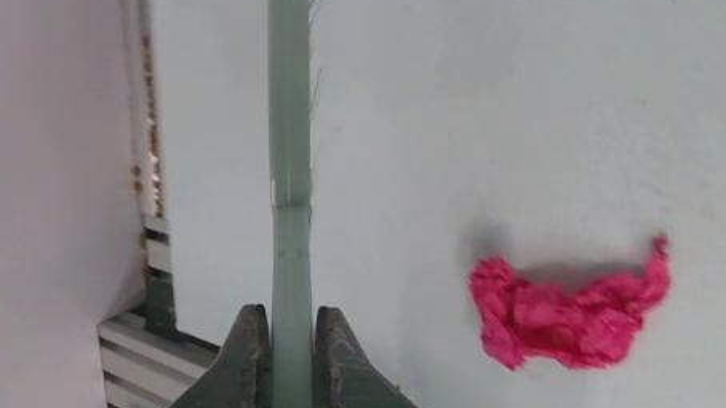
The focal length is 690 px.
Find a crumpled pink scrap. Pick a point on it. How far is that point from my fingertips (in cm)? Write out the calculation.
Where the fingertips would meet: pixel (303, 320), depth ≈ 14.9 cm
Crumpled pink scrap: pixel (573, 316), depth ≈ 29.4 cm
Forward = object depth - fingertip depth = 29.4 - 14.9 = 14.5 cm
Right of the fingertips ≈ 11.4 cm
Down from the fingertips ≈ 1.6 cm
Total distance = √(forward² + right² + down²) = √(14.5² + 11.4² + 1.6²) = 18.5 cm
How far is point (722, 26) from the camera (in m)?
0.25
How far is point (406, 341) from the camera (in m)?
0.37
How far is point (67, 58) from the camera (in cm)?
45.5
